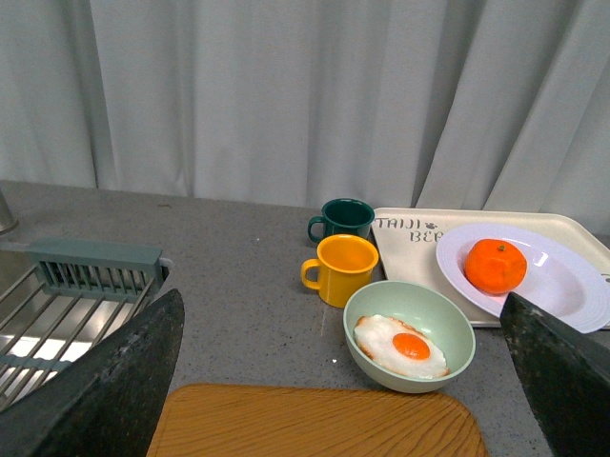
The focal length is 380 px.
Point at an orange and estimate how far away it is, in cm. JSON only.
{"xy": [497, 266], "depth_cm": 49.4}
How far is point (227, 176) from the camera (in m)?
0.678
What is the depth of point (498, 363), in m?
0.429
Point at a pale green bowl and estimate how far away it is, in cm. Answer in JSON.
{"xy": [414, 304], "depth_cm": 44.6}
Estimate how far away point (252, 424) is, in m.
0.340
